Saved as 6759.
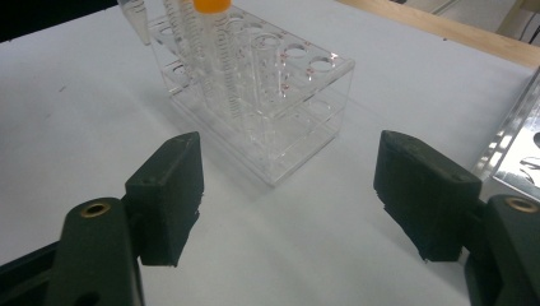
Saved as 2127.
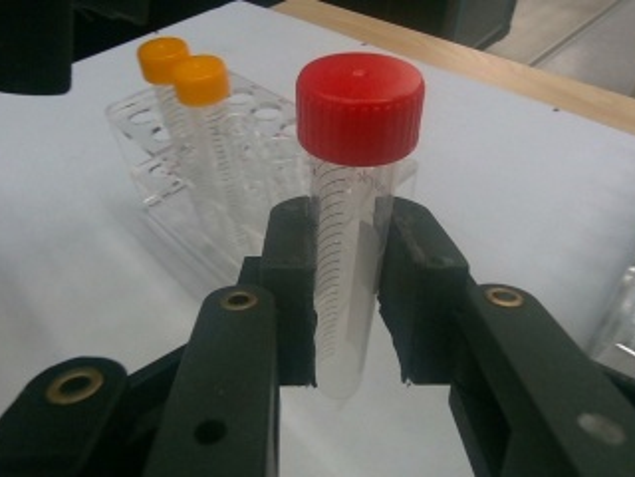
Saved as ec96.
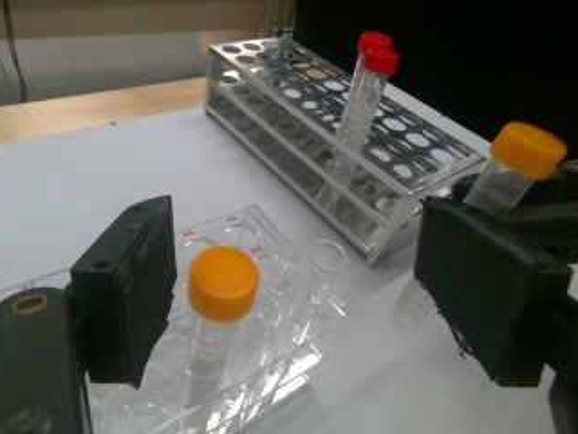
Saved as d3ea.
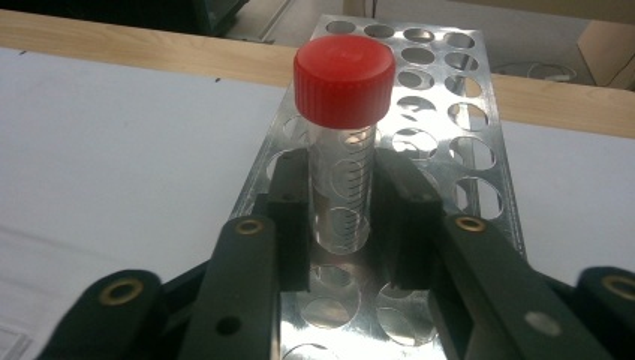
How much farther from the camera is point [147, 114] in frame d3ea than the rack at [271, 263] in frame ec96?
0.069 m
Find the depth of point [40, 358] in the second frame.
0.215 m
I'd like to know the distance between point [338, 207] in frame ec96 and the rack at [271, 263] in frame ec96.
0.133 m
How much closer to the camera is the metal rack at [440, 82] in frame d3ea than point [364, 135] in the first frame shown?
0.077 m
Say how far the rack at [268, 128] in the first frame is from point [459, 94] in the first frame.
0.221 m
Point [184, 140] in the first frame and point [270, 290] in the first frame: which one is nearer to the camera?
Point [184, 140] in the first frame
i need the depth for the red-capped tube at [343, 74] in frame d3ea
0.057 m
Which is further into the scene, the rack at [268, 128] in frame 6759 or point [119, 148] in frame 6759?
Point [119, 148] in frame 6759
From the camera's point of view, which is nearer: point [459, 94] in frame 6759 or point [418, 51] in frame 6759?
Point [459, 94] in frame 6759
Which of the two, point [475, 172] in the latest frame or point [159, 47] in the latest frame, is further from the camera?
Point [159, 47] in the latest frame
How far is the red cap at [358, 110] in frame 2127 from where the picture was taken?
0.061 m
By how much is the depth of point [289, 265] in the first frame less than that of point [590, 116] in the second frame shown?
0.209 m
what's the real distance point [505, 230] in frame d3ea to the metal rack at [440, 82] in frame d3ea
0.087 m
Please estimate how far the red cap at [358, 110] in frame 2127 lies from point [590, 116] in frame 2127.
0.410 m
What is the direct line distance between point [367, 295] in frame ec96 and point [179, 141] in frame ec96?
0.221 m
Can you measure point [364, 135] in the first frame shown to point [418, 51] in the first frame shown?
0.159 m
